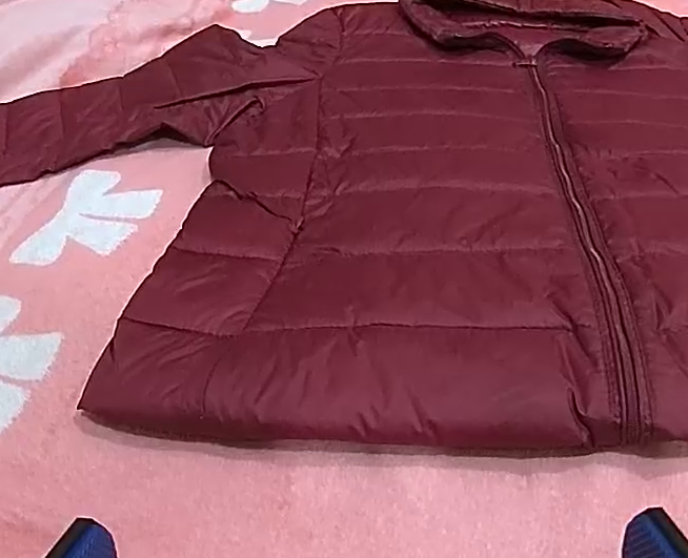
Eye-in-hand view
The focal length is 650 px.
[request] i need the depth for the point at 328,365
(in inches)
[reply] Roughly 11.3in.
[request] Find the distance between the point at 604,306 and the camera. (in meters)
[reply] Roughly 0.296m.
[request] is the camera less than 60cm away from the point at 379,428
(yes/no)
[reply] Yes.
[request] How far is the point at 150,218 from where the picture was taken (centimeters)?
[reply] Roughly 44.2cm.
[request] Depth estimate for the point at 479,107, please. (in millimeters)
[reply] Roughly 498mm.
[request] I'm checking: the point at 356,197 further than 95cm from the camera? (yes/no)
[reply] No.
